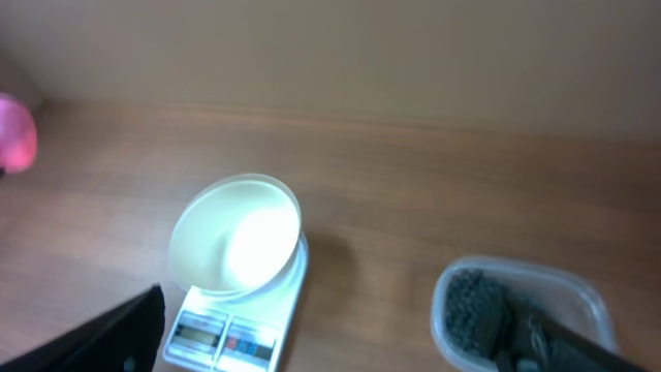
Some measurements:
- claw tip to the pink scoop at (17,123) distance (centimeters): 38.1
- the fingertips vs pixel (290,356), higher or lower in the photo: higher
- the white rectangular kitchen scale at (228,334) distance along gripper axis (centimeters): 23.5
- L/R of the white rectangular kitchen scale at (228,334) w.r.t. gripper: left
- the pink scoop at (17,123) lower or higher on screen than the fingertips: higher
